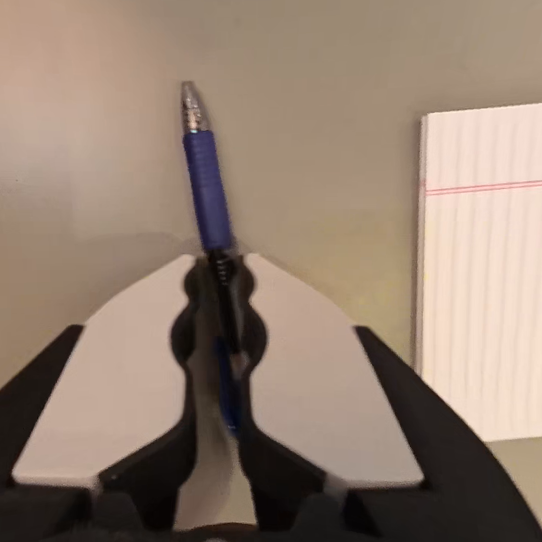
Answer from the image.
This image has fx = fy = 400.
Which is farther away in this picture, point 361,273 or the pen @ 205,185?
Point 361,273.
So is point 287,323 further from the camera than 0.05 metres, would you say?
Yes.
